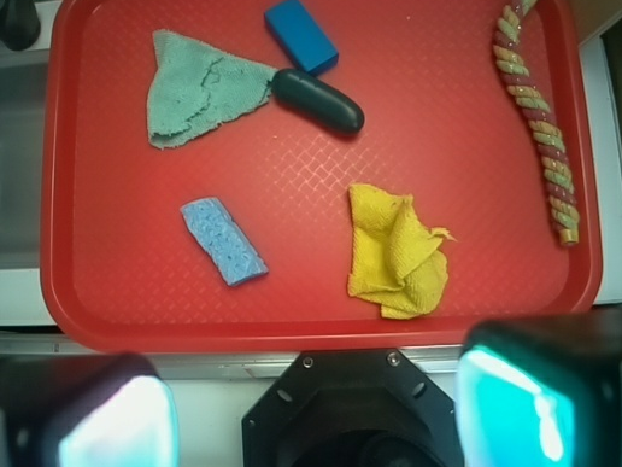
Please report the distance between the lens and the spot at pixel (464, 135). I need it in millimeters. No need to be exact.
307 millimetres.
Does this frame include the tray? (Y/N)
Y.
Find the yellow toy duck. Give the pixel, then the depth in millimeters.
Can't see any yellow toy duck.
